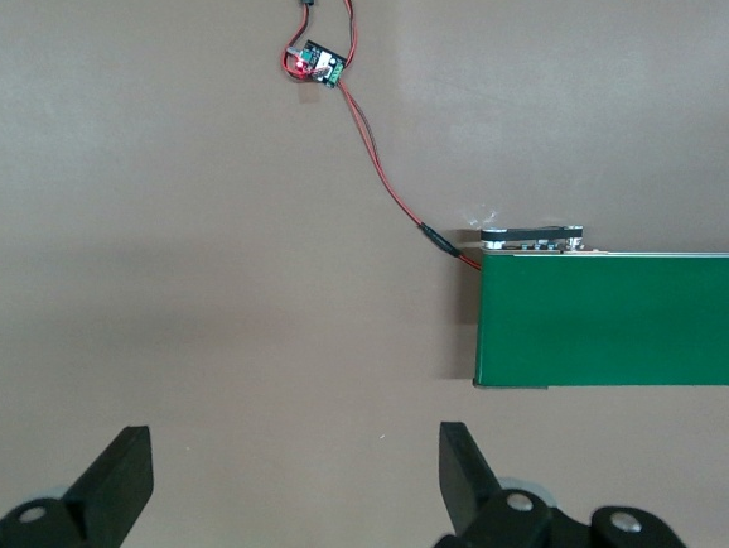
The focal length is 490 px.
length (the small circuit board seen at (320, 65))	56 millimeters
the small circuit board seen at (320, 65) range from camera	539 millimeters
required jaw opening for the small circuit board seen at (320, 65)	35 millimeters
